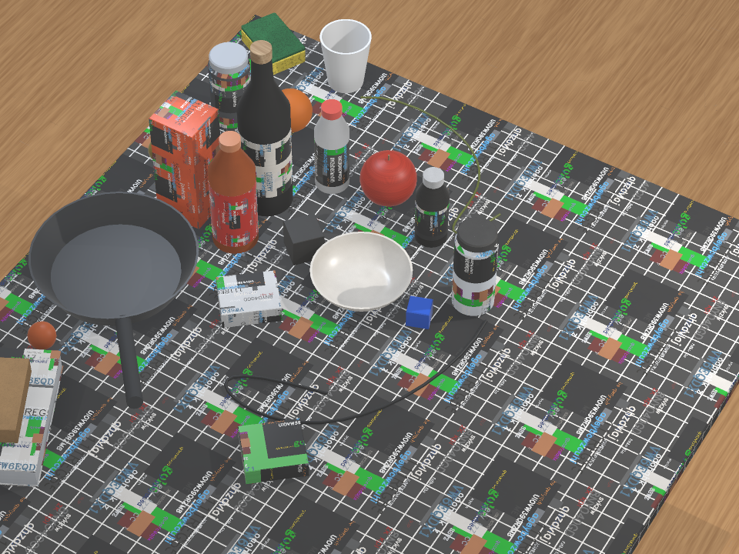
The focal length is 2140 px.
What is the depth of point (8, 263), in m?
4.178
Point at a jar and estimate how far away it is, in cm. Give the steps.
Location: (475, 266)
Edges: (453, 265), (496, 267)
Span in the image = sqrt((496 - 453)^2 + (267 - 265)^2) = 43 px
Physical span ≈ 5.8 cm
Distance = focal length * physical span / span in the image = 2140 * 5.8 / 43 = 288.7 cm
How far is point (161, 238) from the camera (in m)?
3.099
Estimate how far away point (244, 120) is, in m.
3.000
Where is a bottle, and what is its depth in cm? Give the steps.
Location: (332, 149)
Edges: (314, 146), (349, 146)
Span in the image = 349 - 314 = 35 px
Physical span ≈ 5.0 cm
Distance = focal length * physical span / span in the image = 2140 * 5.0 / 35 = 305.7 cm
